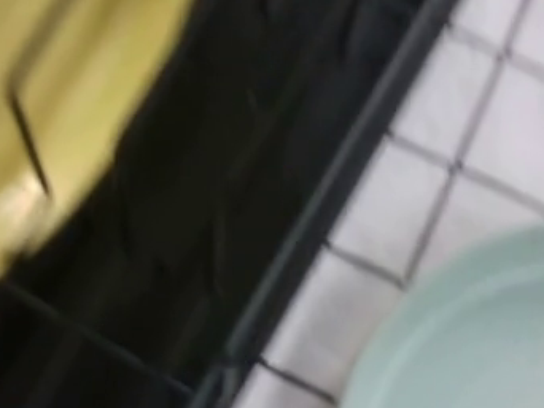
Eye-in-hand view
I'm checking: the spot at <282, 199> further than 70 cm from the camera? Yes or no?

no

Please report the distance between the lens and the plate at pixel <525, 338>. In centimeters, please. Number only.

32.9

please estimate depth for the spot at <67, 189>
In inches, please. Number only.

11.4

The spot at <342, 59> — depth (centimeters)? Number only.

35.1

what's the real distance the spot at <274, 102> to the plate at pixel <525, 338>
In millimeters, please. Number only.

117

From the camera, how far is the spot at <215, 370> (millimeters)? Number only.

309

